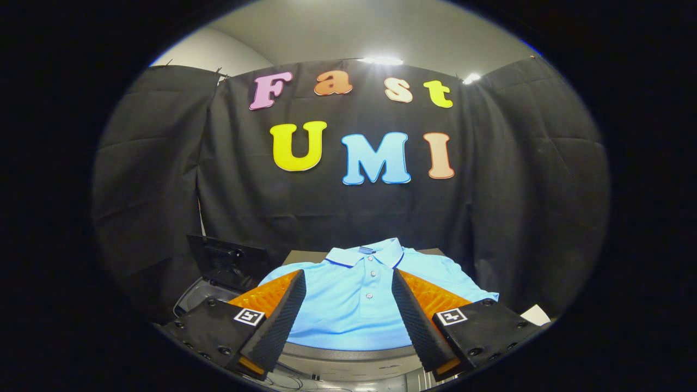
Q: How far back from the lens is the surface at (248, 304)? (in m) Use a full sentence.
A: The depth of the surface at (248, 304) is 0.08 m.
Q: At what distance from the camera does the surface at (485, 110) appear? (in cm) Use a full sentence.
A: The z-distance from the camera to the surface at (485, 110) is 66 cm.
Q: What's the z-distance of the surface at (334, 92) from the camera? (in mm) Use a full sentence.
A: The surface at (334, 92) lies at roughly 848 mm from the camera.
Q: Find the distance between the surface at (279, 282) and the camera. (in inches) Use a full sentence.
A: Along the camera's viewing axis, the surface at (279, 282) is 5 in out.
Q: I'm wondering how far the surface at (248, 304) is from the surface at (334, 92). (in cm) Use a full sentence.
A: The vector from the surface at (334, 92) to the surface at (248, 304) has a length of 112 cm.
